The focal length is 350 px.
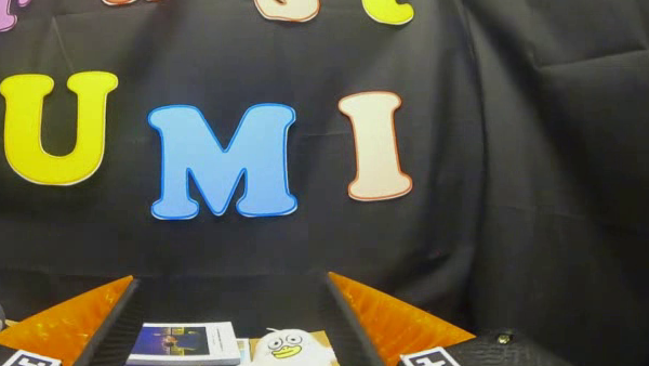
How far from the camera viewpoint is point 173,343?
0.60 metres

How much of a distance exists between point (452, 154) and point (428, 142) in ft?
0.28

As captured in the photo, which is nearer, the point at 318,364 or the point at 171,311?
the point at 318,364

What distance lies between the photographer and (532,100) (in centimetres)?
84.3

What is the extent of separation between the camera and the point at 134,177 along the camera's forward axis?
77.5 centimetres

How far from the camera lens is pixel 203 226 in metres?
0.83

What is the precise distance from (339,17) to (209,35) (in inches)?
14.72

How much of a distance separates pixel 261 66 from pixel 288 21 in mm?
178

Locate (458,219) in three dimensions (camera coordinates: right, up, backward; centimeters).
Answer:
(39.1, -12.6, -97.6)

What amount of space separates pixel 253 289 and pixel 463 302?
2.057ft

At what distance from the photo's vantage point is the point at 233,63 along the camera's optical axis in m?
0.83

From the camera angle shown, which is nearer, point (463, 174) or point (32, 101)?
point (32, 101)

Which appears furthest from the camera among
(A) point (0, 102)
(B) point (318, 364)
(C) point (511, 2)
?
(C) point (511, 2)

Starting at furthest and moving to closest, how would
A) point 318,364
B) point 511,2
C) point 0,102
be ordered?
point 511,2 → point 0,102 → point 318,364

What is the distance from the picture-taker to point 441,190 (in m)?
0.98

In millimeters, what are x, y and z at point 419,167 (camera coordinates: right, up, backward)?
(262, 43, -953)

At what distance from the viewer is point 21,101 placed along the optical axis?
66.6cm

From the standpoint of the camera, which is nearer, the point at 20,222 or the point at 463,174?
the point at 20,222

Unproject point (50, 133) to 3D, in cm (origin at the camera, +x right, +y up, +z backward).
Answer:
(-69.1, 12.9, -70.1)

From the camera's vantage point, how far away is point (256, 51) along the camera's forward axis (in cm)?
84.9

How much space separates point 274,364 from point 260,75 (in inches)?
29.50

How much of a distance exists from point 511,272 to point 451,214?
0.27m

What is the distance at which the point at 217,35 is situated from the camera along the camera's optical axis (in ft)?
2.69
